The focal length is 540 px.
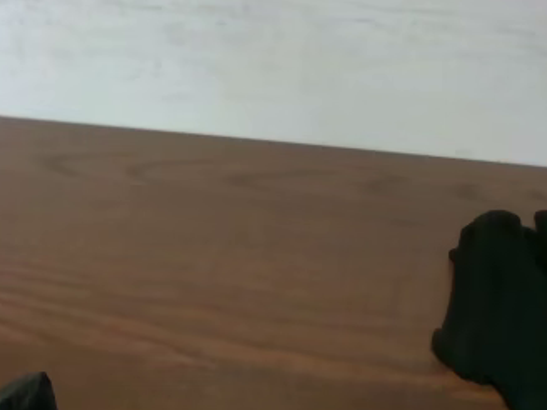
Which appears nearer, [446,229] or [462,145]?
[446,229]

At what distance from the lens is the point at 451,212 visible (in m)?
0.48

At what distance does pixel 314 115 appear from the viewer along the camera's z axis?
1.975 ft

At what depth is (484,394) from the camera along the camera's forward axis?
302mm

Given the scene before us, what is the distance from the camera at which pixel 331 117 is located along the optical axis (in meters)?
0.60

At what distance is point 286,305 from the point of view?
37.0 centimetres

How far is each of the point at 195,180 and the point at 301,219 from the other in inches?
4.75

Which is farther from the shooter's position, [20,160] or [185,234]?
[20,160]

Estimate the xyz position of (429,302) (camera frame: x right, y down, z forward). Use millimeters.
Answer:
(111, 69, 374)

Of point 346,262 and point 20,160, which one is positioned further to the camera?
point 20,160

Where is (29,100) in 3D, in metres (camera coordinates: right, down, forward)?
(-0.289, -0.124, 0.670)

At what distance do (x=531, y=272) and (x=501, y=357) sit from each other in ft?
0.32

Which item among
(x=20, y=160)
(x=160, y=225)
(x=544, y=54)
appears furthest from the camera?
(x=20, y=160)

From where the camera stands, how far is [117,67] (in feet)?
2.05

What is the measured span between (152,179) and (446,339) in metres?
0.32

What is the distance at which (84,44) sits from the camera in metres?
0.62

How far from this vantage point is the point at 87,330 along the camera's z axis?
1.141 feet

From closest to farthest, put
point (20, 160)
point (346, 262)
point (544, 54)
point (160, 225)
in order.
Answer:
point (346, 262) → point (160, 225) → point (544, 54) → point (20, 160)

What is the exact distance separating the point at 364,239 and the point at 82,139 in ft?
1.13

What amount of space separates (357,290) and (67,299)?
0.20 meters

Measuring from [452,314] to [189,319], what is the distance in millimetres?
177

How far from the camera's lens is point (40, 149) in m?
0.59

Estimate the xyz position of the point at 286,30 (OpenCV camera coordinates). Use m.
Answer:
(0.014, -0.180, 0.564)
